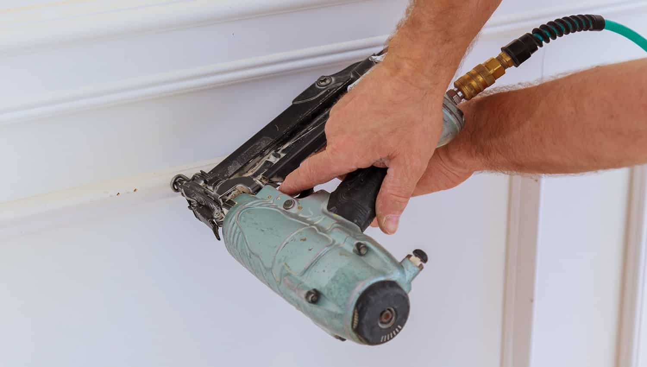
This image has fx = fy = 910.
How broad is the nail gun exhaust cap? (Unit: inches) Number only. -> 2
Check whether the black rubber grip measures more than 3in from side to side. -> No
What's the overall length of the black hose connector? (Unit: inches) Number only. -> 4
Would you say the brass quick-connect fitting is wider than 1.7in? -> No
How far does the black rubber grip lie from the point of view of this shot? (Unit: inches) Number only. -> 33
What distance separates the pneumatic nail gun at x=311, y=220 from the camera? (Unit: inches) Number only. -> 31
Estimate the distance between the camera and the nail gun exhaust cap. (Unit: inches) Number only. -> 28
